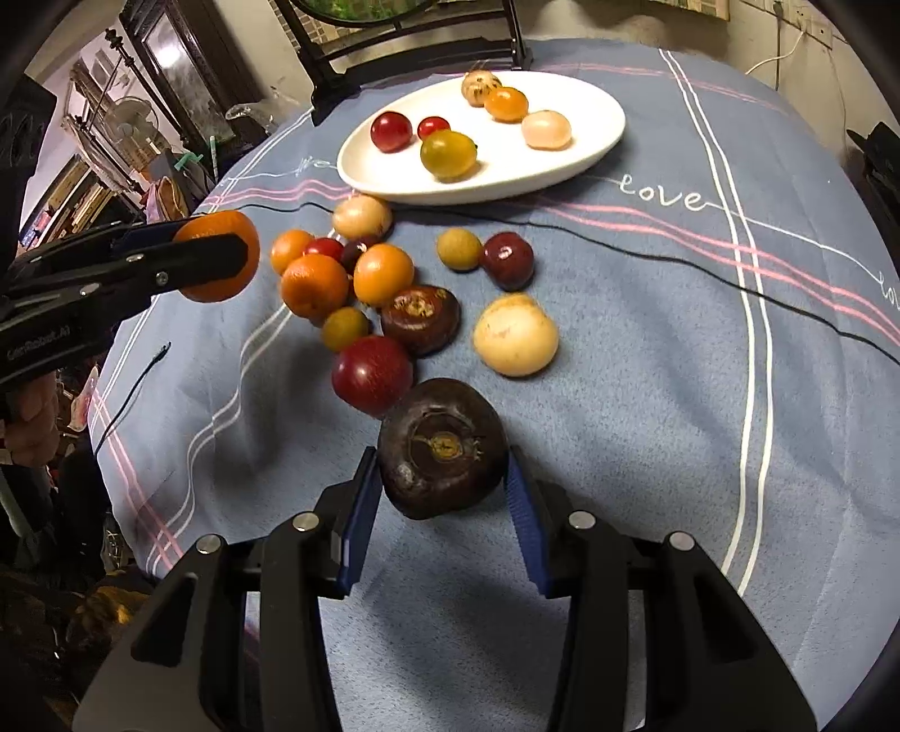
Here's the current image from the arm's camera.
> Does nudging the dark brown fruit at pixel x=507, y=258 toward the right edge of the picture mean closing in on the large orange fruit at pixel x=314, y=280 sideways?
no
> If this photo were mirrored left-to-right, would the dark brown fruit at pixel x=507, y=258 appear on the right or left of the large orange fruit at pixel x=314, y=280?
left
